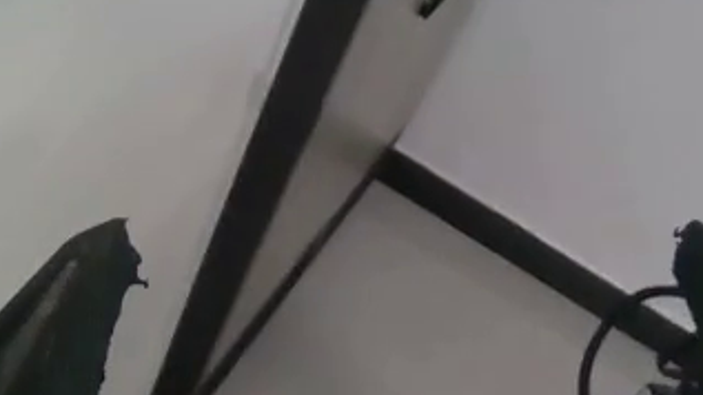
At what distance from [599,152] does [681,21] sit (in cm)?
19.5

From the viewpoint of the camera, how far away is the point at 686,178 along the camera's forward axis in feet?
3.223

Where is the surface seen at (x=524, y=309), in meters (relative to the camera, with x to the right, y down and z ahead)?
(0.266, 0.175, 1.110)

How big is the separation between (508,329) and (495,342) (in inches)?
1.68

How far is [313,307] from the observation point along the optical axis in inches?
36.96

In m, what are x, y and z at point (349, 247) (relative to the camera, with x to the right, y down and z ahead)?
(-0.006, 0.074, 1.044)

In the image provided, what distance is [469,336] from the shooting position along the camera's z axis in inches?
39.94

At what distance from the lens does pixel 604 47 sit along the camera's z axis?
3.135 ft

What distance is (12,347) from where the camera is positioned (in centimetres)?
9.1

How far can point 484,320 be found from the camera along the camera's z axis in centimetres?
105.5

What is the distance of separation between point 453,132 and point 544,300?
31.4 cm

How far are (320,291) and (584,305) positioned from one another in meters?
0.437

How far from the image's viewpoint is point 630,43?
941mm

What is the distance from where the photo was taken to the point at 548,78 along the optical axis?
99.6 centimetres

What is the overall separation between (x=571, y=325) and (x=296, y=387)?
1.667 ft

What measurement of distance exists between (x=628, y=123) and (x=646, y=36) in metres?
0.115

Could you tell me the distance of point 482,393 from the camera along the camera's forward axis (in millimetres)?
948

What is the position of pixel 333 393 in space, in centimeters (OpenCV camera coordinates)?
(-2.3, 23.8, 85.3)
